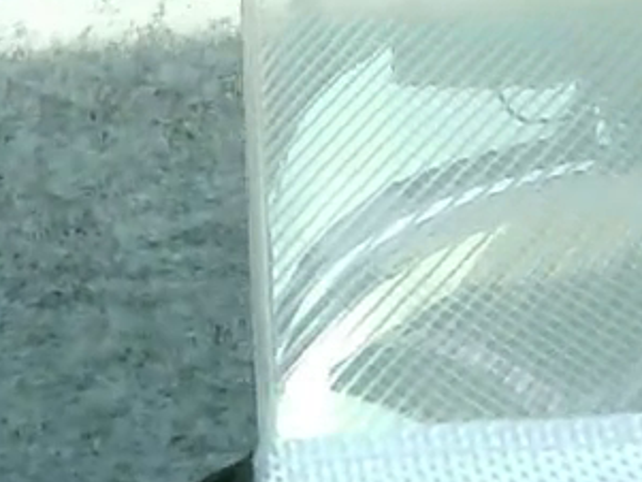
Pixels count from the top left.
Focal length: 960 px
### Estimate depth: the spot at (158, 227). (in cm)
20.2

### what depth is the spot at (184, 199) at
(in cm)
20.3

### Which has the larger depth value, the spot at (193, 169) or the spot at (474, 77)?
spot at (193, 169)

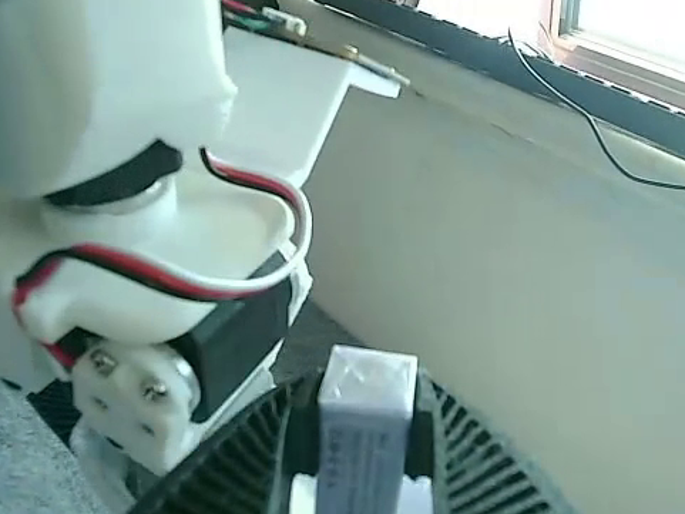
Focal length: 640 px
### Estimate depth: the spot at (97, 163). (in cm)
10.3

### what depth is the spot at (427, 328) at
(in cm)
56.2

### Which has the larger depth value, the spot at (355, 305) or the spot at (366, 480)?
spot at (355, 305)

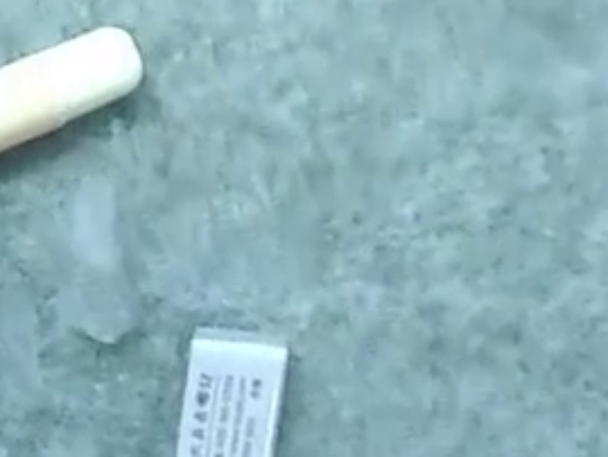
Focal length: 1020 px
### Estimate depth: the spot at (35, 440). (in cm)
17.3

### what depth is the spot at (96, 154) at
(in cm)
17.2

